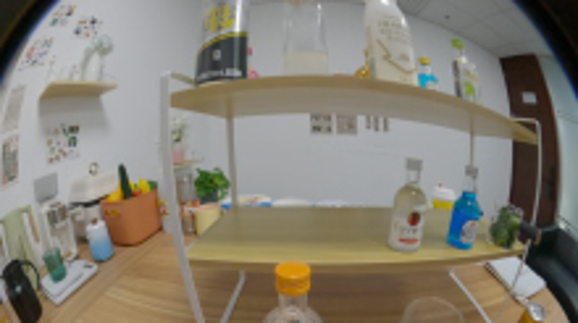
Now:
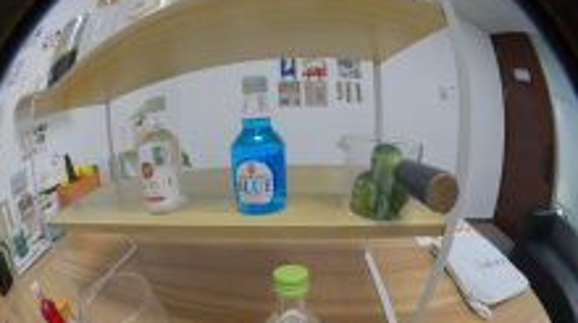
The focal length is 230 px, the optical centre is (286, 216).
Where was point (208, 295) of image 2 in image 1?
[362, 316]
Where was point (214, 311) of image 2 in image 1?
out of view
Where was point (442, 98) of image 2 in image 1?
hidden
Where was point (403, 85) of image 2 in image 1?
hidden
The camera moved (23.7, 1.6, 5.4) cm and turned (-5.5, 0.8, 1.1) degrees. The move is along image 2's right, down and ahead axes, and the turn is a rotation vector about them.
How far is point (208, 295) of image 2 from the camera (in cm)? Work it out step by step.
Same point in image 1: (362, 316)
Lens distortion: too large to triangulate
Depth ≈ 30.6 cm
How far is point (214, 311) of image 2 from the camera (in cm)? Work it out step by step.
Same point in image 1: out of view, so can't triangulate
Depth ≈ 27.8 cm
